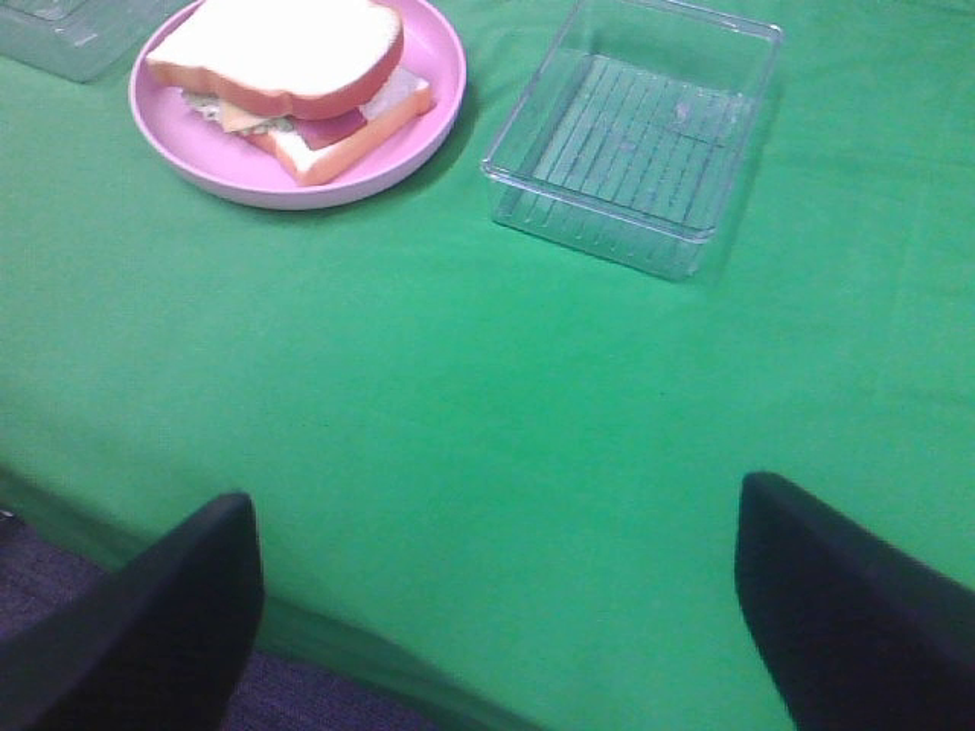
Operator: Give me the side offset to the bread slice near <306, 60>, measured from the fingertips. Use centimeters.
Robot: Left: 9.8 cm.
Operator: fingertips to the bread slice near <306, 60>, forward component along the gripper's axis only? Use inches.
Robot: 14.9 in.
